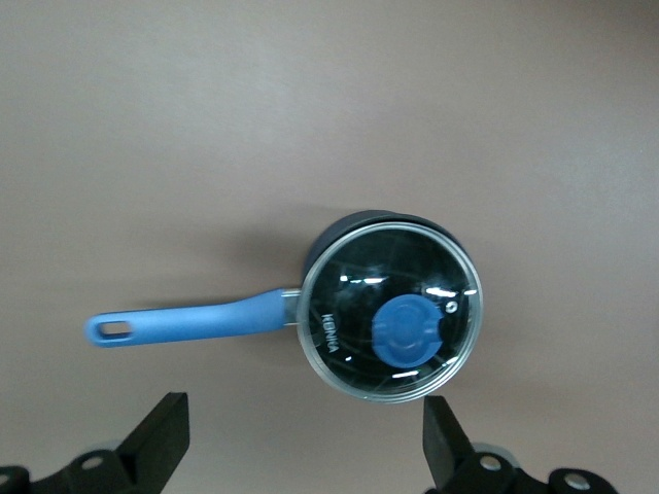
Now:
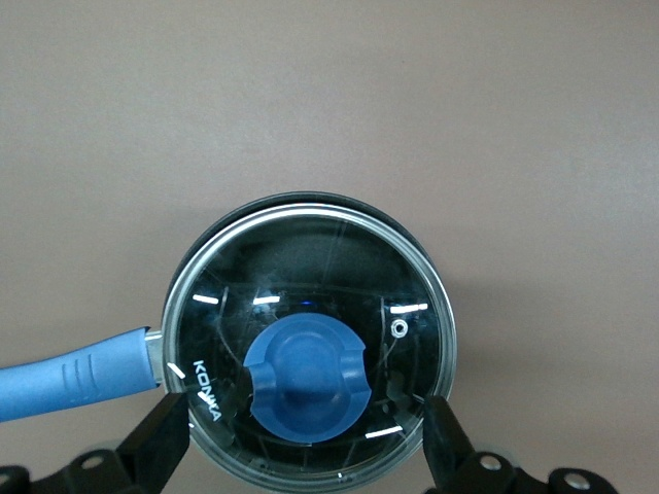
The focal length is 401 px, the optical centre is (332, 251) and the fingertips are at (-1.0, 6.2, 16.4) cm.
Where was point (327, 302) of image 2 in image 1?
[413, 286]
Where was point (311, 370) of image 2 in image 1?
[407, 327]
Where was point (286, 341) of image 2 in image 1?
[396, 309]
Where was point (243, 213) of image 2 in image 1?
[366, 223]
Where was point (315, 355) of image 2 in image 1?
[410, 318]
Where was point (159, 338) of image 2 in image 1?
[293, 296]
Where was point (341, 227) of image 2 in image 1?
[424, 240]
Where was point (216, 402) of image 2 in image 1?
[337, 340]
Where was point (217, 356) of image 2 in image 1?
[338, 312]
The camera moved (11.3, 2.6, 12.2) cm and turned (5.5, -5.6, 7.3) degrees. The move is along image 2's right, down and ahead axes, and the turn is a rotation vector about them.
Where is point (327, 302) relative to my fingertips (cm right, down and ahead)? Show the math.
In image 1: (413, 286)
Lens distortion: small
Without the rotation = (413, 286) rotated by (-5.5, 5.6, -7.3) degrees = (462, 313)
Parallax in x = 462 − 327 = 135 px
Pixels from centre = 462 − 332 = 130 px
Depth = (focal length × move right − pixels from centre × move ahead) / parallax = (401 × 11.3 − 130 × 12.2) / 135 = (4531.3 − 1586) / 135 = 2945.3 / 135 = 21.8 cm
Right of the camera = (x − centre x) × depth / focal length = (327 − 332) × 21.8 / 401 = -0.3 cm
Down from the camera = (y − centre y) × depth / focal length = (302 − 251) × 21.8 / 401 = 2.8 cm
Offset = (right, down, depth) − fingertips = (-0.3, 2.8, 21.8) − (-1.0, 6.2, 16.4) = (0.7, -3.4, 5.4) cm
Between the fingers? no
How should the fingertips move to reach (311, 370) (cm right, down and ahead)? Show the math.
In image 1: (407, 327)
Lens distortion: small
Without the rotation = (407, 327) rotated by (-5.5, 5.6, -7.3) degrees = (463, 357)
Parallax in x = 463 − 311 = 152 px
Pixels from centre = 463 − 332 = 131 px
Depth = (focal length × move right − pixels from centre × move ahead) / parallax = (401 × 11.3 − 131 × 12.2) / 152 = (4531.3 − 1598.2) / 152 = 2933.1 / 152 = 19.3 cm
Right of the camera = (x − centre x) × depth / focal length = (311 − 332) × 19.3 / 401 = -1.0 cm
Down from the camera = (y − centre y) × depth / focal length = (370 − 251) × 19.3 / 401 = 5.7 cm
Offset = (right, down, depth) − fingertips = (-1.0, 5.7, 19.3) − (-1.0, 6.2, 16.4) = (0.0, -0.5, 2.9) cm
Between the fingers? no
